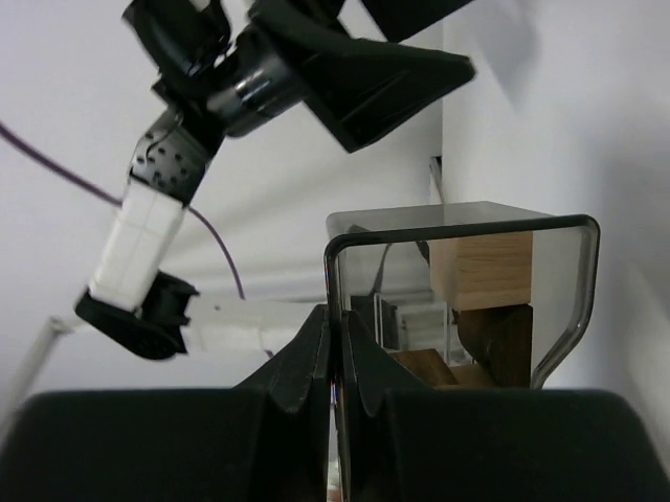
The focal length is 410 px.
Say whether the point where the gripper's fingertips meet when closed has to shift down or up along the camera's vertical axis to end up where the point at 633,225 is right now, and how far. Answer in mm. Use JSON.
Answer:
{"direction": "up", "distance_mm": 34}

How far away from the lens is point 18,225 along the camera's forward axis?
886 mm

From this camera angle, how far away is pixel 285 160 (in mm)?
767

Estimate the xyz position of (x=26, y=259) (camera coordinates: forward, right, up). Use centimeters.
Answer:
(94.0, -72.9, -0.9)

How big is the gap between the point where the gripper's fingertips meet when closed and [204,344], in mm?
418

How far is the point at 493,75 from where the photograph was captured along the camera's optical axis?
32.2 cm

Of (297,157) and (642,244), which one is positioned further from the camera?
(297,157)

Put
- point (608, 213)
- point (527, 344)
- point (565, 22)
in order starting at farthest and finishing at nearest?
point (565, 22), point (608, 213), point (527, 344)

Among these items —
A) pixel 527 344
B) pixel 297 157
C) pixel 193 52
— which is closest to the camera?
pixel 527 344

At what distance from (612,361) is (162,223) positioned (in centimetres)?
37.4

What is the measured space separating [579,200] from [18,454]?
8.93 inches

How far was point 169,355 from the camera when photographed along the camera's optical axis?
51.3 cm

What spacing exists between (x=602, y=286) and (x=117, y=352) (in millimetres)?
1170

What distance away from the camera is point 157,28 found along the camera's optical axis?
0.926ft

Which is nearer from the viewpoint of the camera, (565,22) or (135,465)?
(135,465)

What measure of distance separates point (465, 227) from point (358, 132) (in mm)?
154

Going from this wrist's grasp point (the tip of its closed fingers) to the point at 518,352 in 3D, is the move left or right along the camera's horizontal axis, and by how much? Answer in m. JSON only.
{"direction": "right", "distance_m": 0.064}

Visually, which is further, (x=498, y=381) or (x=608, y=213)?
(x=608, y=213)

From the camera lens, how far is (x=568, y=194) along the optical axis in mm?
214

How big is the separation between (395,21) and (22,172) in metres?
0.852

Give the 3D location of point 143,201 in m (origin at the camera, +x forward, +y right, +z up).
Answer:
(0.382, -0.185, 0.051)

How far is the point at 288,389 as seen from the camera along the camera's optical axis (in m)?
0.075

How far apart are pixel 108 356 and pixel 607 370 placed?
1.187 m

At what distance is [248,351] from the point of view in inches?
20.83

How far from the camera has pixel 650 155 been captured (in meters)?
0.146

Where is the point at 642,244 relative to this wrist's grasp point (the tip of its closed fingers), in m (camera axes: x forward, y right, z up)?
(0.007, 0.117, 0.026)

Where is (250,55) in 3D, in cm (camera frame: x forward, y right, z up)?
(28.4, -6.4, 13.9)
